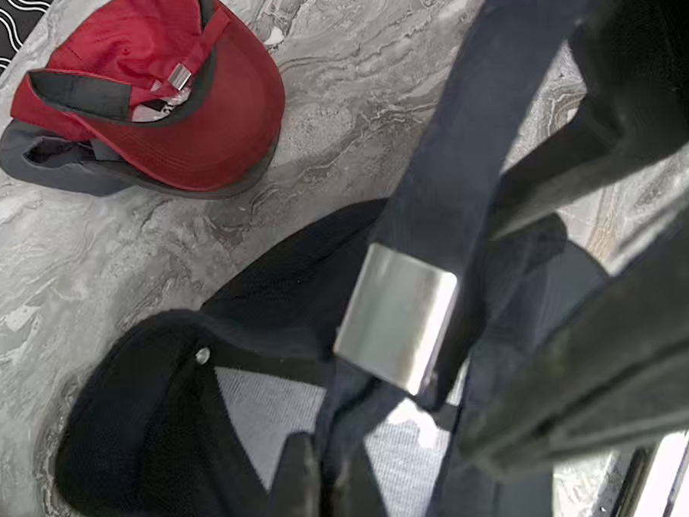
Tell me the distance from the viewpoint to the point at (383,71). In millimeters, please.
460 mm

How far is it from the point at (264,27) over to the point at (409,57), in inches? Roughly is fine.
6 in

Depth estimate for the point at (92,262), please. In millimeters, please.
490 mm

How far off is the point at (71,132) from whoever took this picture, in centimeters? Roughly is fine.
43 cm

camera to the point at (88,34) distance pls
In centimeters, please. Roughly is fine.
47 cm

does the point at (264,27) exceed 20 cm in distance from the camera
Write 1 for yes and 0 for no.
1

